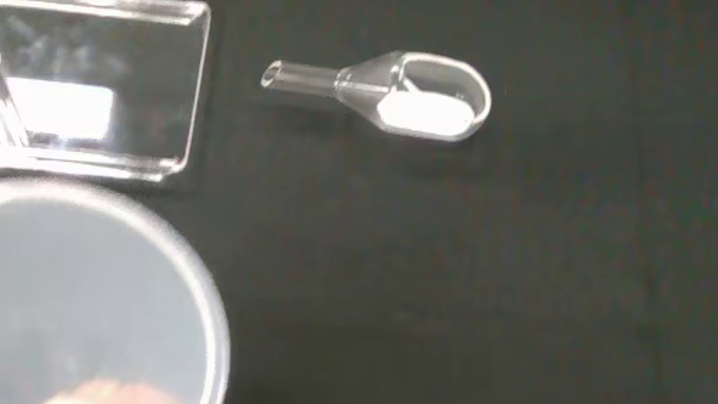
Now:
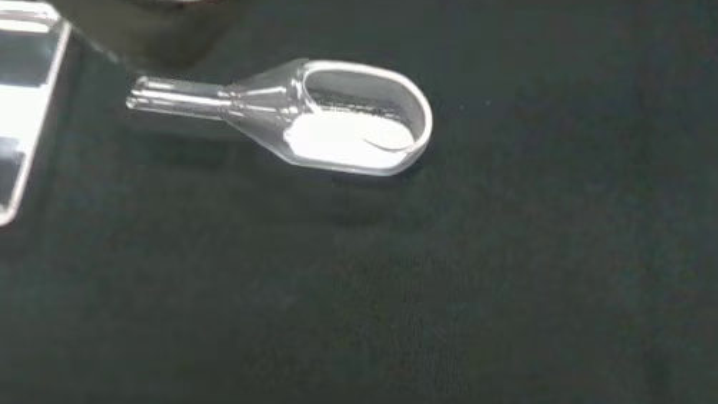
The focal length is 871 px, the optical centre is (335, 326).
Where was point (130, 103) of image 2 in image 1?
[264, 83]
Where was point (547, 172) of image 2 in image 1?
[570, 142]
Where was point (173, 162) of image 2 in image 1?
[298, 128]
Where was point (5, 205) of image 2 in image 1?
[180, 158]
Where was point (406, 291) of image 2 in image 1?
[473, 224]
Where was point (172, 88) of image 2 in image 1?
[298, 71]
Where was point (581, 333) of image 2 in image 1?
[597, 254]
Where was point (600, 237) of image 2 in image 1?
[608, 189]
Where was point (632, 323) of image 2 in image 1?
[632, 248]
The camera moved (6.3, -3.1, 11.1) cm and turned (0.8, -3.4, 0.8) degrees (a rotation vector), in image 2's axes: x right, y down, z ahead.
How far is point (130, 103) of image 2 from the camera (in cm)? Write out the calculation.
In image 1: (264, 83)
Lens distortion: small
Corrected for the turn = (264, 83) rotated by (-0.8, 3.4, -0.8) degrees = (313, 97)
Shift in x = 313 - 130 = 183 px
Pixels from centre = 313 - 335 = -22 px
Depth = (focal length * move right - pixels from centre * move ahead) / shift = (871 * 6.3 - (-22) * 11.1) / 183 = (5487.3 - (-244.2)) / 183 = 5731.5 / 183 = 31.3 cm
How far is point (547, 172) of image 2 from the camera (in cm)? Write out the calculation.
In image 1: (570, 142)
Lens distortion: small
Corrected for the turn = (570, 142) rotated by (-0.8, 3.4, -0.8) degrees = (623, 148)
Shift in x = 623 - 547 = 76 px
Pixels from centre = 623 - 335 = 288 px
Depth = (focal length * move right - pixels from centre * move ahead) / shift = (871 * 6.3 - 288 * 11.1) / 76 = (5487.3 - 3196.8) / 76 = 2290.5 / 76 = 30.1 cm
